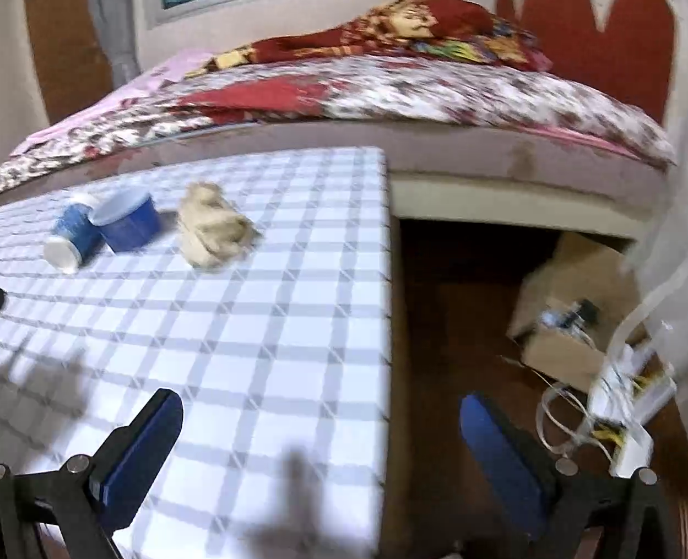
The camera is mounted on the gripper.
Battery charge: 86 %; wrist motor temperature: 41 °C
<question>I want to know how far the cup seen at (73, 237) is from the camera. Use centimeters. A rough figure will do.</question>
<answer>30 cm</answer>
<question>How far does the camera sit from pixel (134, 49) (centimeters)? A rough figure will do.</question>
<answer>149 cm</answer>
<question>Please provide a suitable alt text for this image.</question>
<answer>A gripper extends toward a checkered tabletop holding a few small items beside a bed.</answer>
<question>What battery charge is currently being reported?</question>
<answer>The reported battery charge is 86 %.</answer>
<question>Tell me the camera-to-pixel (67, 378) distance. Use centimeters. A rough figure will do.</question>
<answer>20 cm</answer>
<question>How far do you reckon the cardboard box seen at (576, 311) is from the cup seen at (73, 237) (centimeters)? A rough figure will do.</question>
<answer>102 cm</answer>
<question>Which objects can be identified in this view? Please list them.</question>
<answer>The view contains a blue tub, a blue-and-white cylindrical container, a crumpled beige cloth, a checkered table covering, a bed with bedding, a cardboard box, white cables and gripper jaws.</answer>
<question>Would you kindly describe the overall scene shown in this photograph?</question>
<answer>The photograph shows a bedroom in which a table with a checkered covering stands in front of a bed with patterned bedding. Several small items rest on the table, while an open cardboard box and a tangle of cables lie to the right. The two jaws of a gripper are visible at the bottom of the view.</answer>
